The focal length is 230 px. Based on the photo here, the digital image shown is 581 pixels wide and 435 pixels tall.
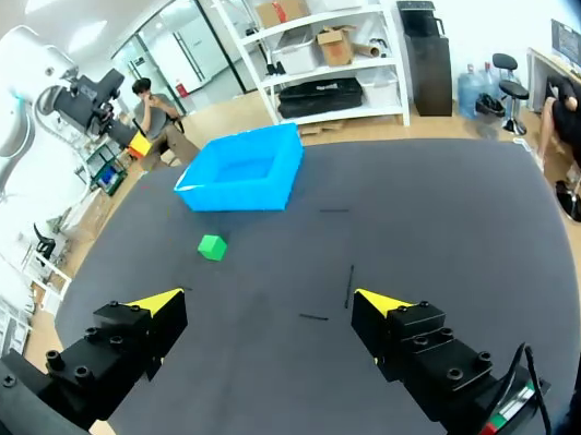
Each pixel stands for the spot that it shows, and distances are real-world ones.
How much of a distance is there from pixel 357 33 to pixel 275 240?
1.93 m

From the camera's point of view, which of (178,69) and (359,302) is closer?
(359,302)

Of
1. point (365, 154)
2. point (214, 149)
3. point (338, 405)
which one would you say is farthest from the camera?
point (214, 149)

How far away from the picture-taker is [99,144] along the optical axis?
313.0 cm

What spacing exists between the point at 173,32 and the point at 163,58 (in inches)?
22.20

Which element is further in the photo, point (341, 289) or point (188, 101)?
point (188, 101)

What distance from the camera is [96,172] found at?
3.17 m

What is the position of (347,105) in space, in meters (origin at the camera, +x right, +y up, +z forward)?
(0.469, 0.896, 1.660)

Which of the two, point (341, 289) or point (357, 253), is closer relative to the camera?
point (341, 289)

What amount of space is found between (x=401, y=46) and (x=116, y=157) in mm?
4678

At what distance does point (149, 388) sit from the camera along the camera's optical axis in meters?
0.23

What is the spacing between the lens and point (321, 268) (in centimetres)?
29.5

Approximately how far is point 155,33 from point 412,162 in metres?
4.57

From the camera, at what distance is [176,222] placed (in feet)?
1.54

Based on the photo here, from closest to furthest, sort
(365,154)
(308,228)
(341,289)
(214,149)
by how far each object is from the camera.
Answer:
1. (341,289)
2. (308,228)
3. (365,154)
4. (214,149)

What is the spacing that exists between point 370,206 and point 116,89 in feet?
1.45

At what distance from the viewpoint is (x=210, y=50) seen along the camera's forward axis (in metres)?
2.88

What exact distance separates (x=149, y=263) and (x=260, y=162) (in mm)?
328

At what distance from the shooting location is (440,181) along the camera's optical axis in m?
0.31

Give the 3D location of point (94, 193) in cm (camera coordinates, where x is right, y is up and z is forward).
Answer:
(-292.5, 35.0, 253.5)

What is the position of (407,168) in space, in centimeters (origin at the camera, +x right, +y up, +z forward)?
(20.1, 8.2, 35.3)

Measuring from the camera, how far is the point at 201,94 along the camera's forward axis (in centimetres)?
354.4

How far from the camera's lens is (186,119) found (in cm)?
371.1
